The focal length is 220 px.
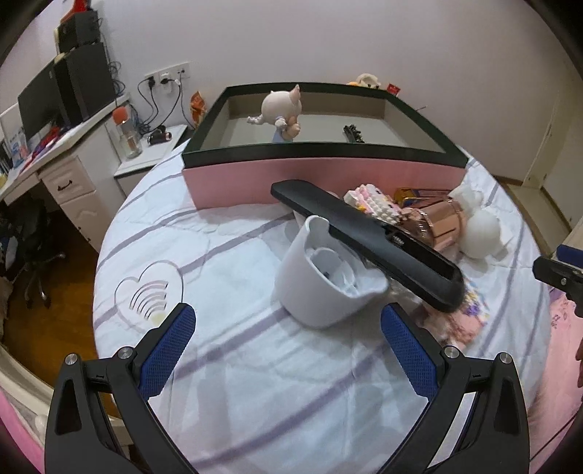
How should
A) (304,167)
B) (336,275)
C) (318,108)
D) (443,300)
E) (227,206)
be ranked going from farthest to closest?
(318,108), (227,206), (304,167), (336,275), (443,300)

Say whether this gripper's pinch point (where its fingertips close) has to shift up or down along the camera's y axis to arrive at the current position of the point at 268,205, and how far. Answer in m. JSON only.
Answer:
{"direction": "up", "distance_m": 0.066}

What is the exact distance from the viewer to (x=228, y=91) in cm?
30.6

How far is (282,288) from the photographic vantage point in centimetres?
13.2

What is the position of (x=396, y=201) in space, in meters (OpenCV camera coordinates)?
(0.109, -0.038, 0.201)

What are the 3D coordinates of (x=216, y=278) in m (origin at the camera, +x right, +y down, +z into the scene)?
(-0.050, 0.028, 0.155)

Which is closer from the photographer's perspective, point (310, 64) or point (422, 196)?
point (422, 196)

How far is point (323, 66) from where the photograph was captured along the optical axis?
2.890ft

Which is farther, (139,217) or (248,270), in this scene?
(139,217)

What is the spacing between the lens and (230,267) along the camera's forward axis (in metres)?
0.161

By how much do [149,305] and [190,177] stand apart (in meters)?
0.110

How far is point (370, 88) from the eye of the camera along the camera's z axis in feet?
1.016

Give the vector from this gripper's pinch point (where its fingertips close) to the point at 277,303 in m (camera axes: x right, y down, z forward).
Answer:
(-0.005, 0.007, 0.013)

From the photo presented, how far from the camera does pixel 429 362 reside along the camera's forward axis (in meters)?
0.059

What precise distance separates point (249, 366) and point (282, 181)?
0.134 meters

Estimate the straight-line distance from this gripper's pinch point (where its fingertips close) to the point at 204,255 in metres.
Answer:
0.077

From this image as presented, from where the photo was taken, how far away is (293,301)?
0.127 m

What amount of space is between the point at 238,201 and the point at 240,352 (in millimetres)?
130

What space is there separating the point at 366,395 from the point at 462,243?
0.153 m

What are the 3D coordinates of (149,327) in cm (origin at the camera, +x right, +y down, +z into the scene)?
(-9.6, 6.2, 12.9)

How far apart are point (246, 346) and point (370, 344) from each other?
0.253 feet

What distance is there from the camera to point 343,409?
9.9cm

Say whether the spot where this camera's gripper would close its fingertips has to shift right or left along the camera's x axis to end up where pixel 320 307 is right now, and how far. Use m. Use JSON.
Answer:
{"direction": "right", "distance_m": 0.019}

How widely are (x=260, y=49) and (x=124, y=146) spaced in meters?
0.798

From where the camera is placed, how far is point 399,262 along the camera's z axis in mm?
105

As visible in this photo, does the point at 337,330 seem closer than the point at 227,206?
Yes

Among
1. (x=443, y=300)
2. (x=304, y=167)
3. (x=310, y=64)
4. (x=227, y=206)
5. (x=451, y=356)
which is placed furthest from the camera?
(x=310, y=64)
